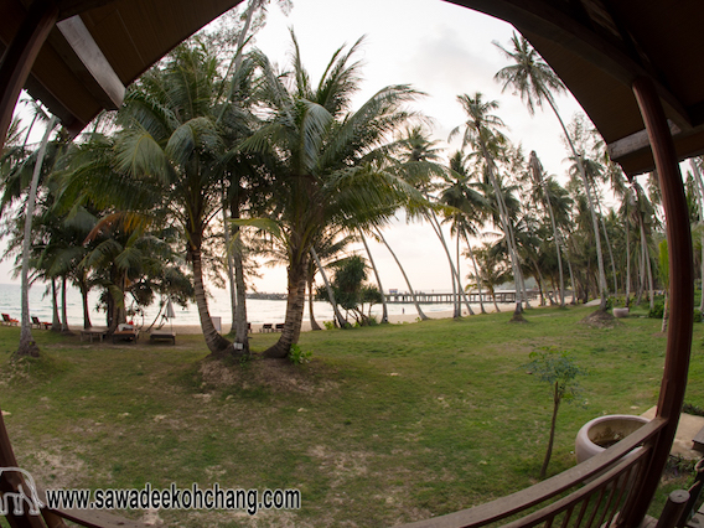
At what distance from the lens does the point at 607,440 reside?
4898 millimetres

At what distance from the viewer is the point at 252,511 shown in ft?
15.5

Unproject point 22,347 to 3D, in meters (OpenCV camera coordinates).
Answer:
(-8.10, 2.06, 9.79)

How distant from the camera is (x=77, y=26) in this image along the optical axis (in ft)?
7.68

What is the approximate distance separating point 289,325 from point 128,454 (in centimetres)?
449

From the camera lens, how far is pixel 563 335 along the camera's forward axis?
14.5 meters

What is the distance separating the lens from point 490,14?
2.08 m

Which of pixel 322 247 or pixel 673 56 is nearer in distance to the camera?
pixel 673 56

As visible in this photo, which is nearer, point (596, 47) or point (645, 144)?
point (596, 47)

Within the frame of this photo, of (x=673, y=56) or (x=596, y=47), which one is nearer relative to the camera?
(x=596, y=47)

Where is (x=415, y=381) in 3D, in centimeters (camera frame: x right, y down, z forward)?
(158, 288, 969)

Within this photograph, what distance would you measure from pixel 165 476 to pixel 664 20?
7011 millimetres

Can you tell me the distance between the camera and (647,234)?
2447 cm

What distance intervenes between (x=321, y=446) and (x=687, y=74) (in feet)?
20.8

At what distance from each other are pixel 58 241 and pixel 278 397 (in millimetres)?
14819

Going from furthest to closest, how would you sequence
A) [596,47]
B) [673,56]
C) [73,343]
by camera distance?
[73,343] > [673,56] > [596,47]

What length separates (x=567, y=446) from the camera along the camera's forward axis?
5.75m

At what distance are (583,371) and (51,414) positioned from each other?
8.86 m

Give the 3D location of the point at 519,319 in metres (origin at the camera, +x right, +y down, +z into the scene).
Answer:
(8.12, 2.66, 18.97)

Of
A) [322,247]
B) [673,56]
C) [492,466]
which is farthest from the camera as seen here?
[322,247]

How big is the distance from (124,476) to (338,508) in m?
2.98

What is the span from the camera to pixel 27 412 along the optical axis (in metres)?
7.29

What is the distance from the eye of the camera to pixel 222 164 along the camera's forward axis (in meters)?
9.57
